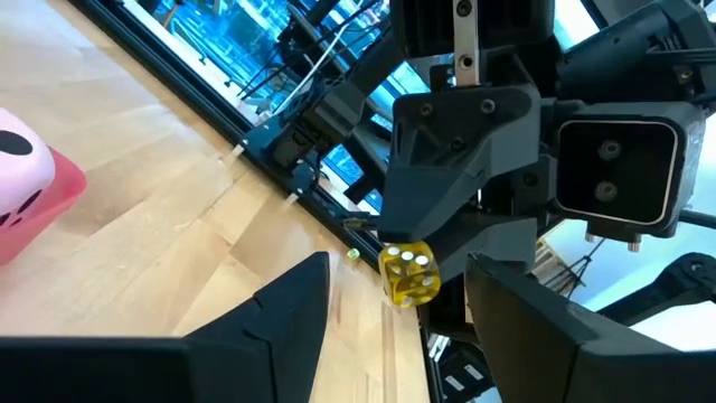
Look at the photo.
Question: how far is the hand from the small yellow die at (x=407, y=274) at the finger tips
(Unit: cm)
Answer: 0.7

